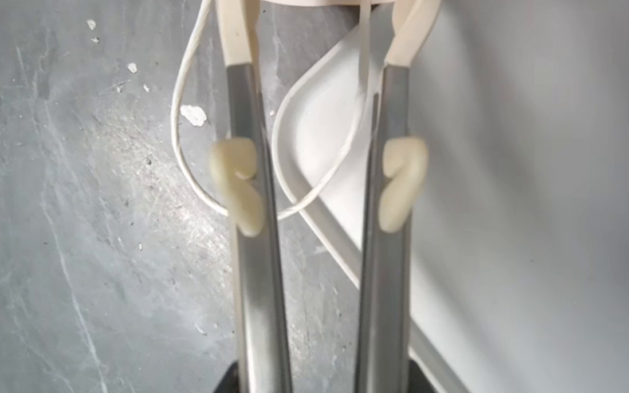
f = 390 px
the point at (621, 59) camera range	165 mm
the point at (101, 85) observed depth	188 mm
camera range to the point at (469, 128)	175 mm
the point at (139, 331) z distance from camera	208 mm
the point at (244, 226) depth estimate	78 mm
